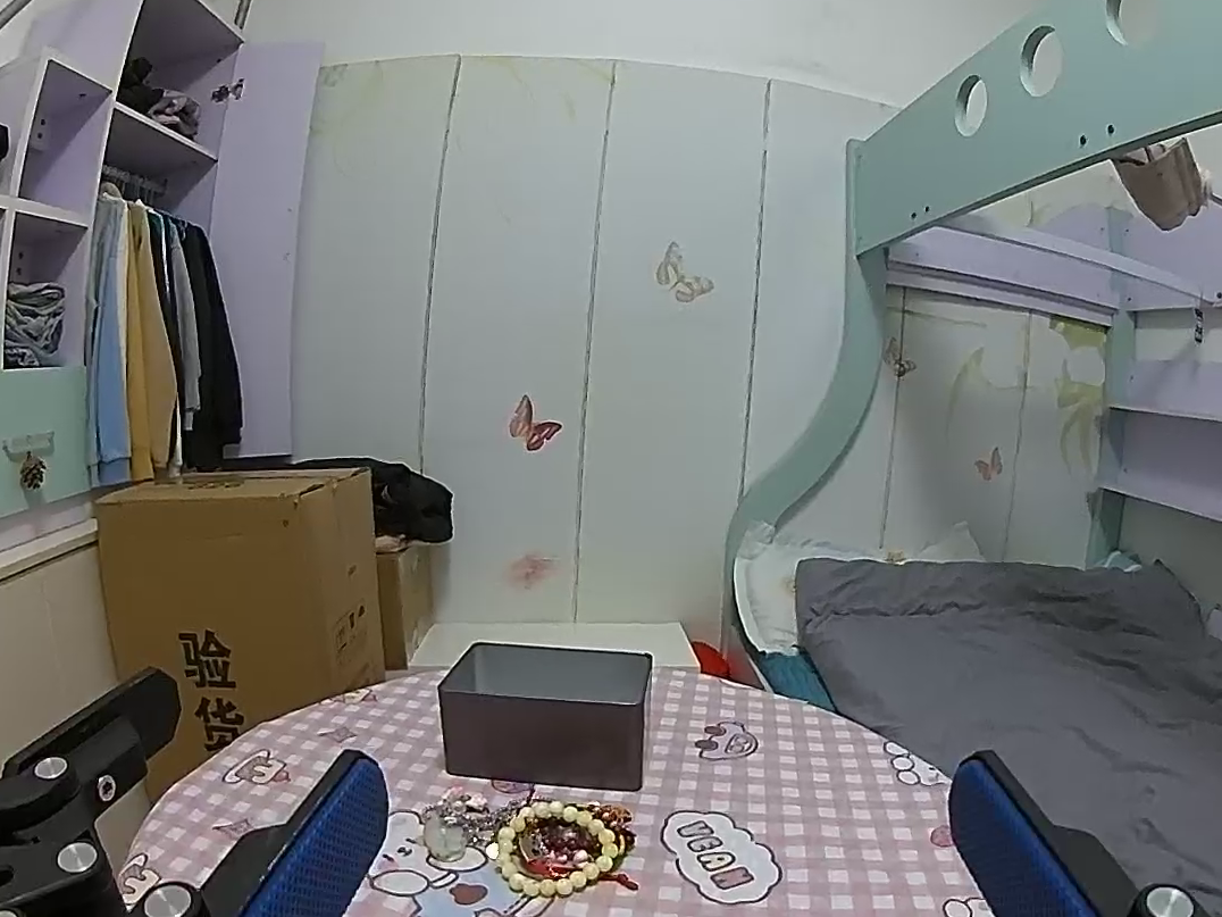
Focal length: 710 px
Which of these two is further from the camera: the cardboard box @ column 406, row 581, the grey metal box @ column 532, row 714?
cardboard box

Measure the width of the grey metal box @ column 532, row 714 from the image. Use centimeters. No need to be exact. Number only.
14

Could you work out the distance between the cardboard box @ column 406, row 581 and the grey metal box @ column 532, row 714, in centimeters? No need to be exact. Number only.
106

